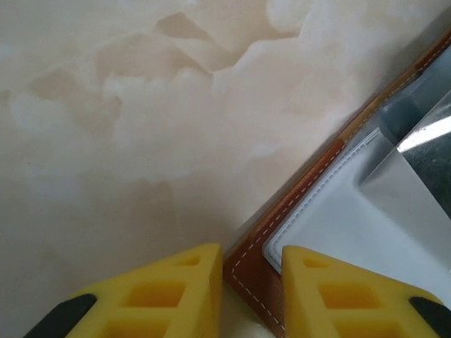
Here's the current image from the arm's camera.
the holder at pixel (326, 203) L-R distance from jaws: Right: 23 mm
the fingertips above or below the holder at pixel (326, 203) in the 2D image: Below
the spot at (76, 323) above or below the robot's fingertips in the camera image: Below
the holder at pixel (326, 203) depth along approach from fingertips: 19 mm
